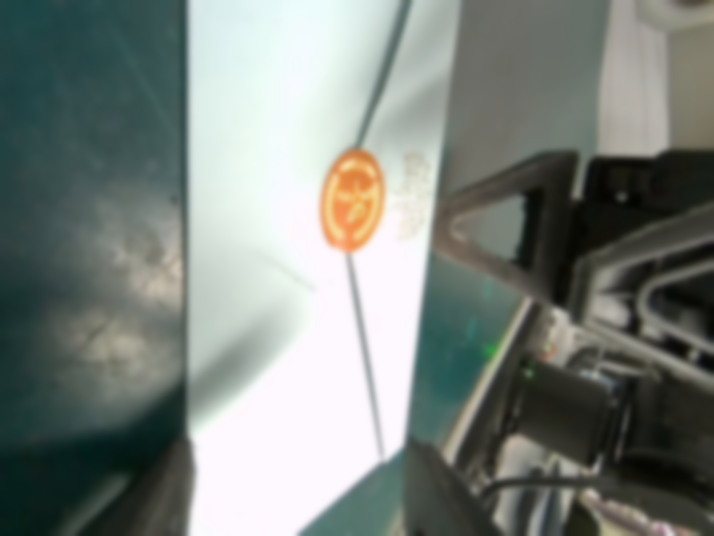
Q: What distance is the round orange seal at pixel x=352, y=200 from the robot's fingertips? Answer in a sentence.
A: Measured at the fingertips, my distance to the round orange seal at pixel x=352, y=200 is 72 mm.
